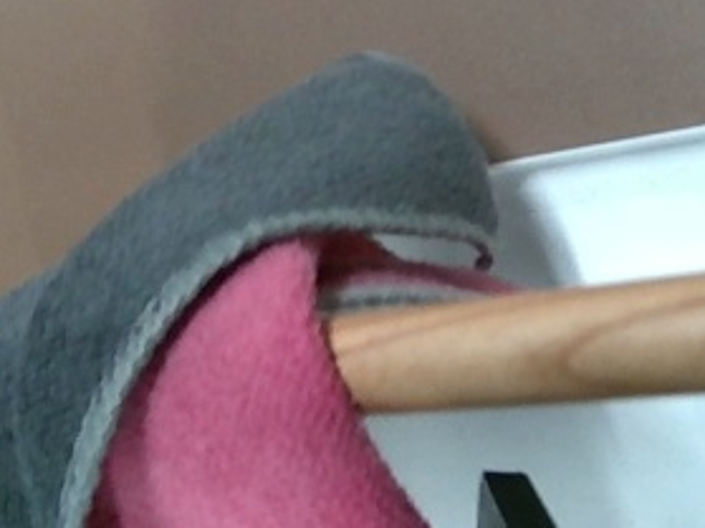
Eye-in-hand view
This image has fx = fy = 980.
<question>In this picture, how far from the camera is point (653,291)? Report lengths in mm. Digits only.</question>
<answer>125</answer>
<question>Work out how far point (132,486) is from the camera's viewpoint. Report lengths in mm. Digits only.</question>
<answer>150</answer>
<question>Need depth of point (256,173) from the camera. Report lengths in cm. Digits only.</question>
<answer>16</answer>
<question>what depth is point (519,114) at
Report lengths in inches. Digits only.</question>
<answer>10</answer>
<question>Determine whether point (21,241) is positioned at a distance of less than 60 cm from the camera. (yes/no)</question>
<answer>Yes.</answer>
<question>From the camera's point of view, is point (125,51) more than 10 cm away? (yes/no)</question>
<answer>Yes.</answer>
